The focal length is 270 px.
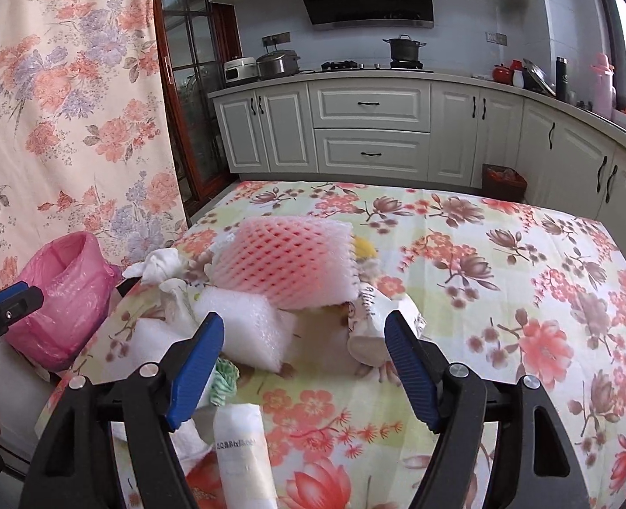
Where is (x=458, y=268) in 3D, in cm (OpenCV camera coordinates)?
(17.5, 1.7, 29.1)

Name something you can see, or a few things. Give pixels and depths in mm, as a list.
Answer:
- worktop [522, 292]: 245 mm

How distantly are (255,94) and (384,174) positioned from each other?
40.36 inches

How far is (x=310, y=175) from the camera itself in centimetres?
186.1

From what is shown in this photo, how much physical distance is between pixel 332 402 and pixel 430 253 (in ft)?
0.713

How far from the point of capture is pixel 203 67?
5.605ft

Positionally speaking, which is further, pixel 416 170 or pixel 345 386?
pixel 416 170

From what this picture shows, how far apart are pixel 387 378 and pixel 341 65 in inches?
72.27

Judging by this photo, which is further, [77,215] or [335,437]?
[77,215]

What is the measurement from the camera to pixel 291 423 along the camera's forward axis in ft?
0.605

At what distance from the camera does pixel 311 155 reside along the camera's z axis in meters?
1.752

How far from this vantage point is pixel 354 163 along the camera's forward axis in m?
1.683

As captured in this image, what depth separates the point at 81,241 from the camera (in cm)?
34.9

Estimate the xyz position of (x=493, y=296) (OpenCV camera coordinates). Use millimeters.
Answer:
(203, 47, 250)

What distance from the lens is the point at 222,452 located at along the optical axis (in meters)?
0.148

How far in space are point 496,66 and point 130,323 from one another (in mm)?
2010

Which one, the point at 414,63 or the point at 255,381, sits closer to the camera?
the point at 255,381

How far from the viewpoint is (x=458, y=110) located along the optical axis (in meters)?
1.219
